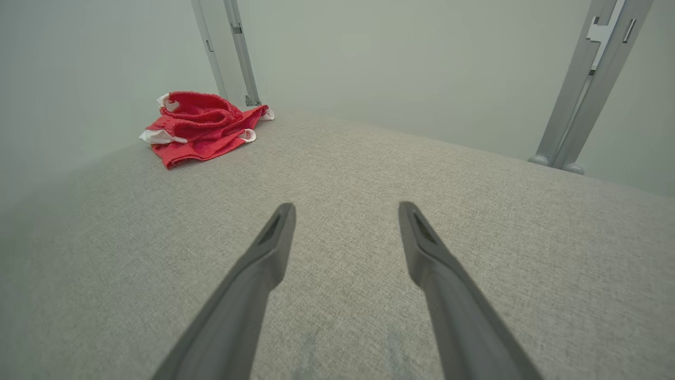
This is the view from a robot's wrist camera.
Q: So is the point at <251, 275> further from the camera than 1.3 inches, would you say? Write 1 for yes and 0 for no.
A: 1
Q: The point at <572, 170> — depth (inches)? Roughly is fine. Number only.
A: 20
Q: Can you see whether the point at <526, 212> or the point at <86, 70> is farther from the camera?
A: point at <86, 70>
Q: Give the depth of the point at <561, 335> relative to the camera. Measure in inches. Roughly is fine. Number only.
A: 5
Q: Is it the point at <238, 95> or the point at <90, 317> that's closer to the camera?
A: point at <90, 317>
Q: Tell me how far it is between the point at <90, 317> and the point at <238, 95>. Measure in inches. Roughly is fine. Number only.
A: 35
